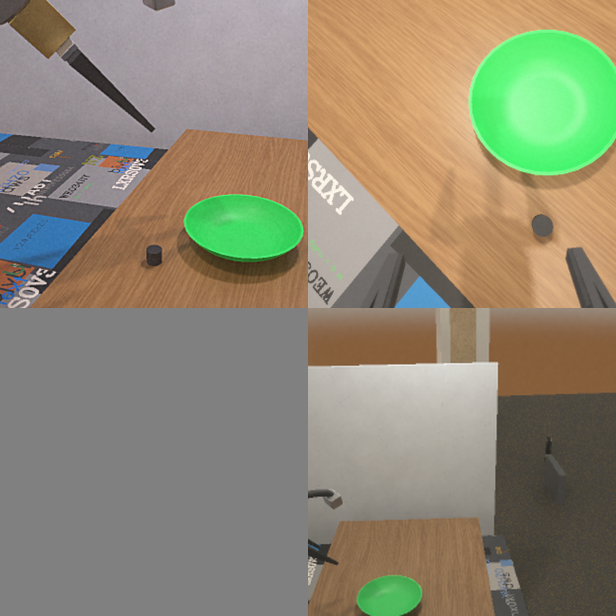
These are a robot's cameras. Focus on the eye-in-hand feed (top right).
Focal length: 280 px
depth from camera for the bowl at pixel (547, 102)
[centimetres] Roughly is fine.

28cm

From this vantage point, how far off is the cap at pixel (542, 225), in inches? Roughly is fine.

10in

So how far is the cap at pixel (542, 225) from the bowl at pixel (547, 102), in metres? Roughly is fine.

0.12m

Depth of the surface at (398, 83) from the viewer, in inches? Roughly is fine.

13in

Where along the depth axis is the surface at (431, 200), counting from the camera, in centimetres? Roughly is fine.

30cm

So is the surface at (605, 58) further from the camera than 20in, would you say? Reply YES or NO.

NO

